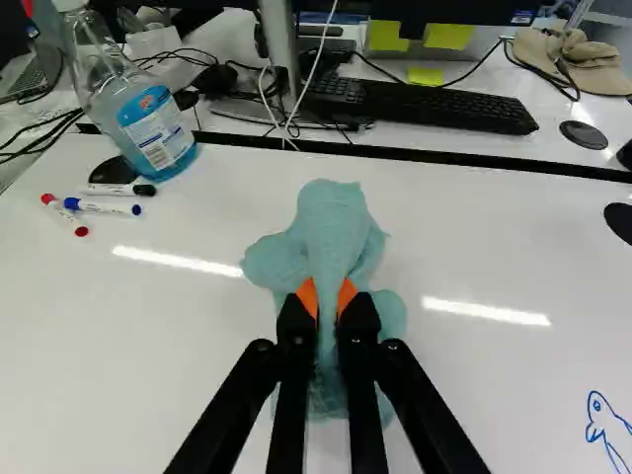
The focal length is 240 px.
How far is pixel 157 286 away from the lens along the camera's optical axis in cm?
28.9

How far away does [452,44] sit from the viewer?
44.5cm

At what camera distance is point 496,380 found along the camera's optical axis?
235 millimetres

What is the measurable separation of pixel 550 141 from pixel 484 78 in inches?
9.64

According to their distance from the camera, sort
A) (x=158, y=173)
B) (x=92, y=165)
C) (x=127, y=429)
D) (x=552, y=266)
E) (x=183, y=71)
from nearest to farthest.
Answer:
(x=127, y=429), (x=552, y=266), (x=158, y=173), (x=92, y=165), (x=183, y=71)

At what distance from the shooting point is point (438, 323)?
0.266 metres

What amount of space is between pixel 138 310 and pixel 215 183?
213 mm

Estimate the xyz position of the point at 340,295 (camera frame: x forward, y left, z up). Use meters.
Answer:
(0.162, -0.010, -0.034)

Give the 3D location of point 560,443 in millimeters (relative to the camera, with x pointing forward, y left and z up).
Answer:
(206, -217, -183)

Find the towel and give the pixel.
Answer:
(334, 223)

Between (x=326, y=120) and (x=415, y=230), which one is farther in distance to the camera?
(x=326, y=120)

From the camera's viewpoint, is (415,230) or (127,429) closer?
(127,429)

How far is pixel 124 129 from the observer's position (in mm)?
309

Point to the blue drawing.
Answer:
(595, 432)

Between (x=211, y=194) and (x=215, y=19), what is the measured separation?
1.491ft

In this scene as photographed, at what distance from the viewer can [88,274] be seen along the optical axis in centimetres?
29.8

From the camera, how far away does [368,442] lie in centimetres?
8.3

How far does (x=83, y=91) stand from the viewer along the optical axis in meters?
0.280

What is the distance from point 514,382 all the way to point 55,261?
572mm
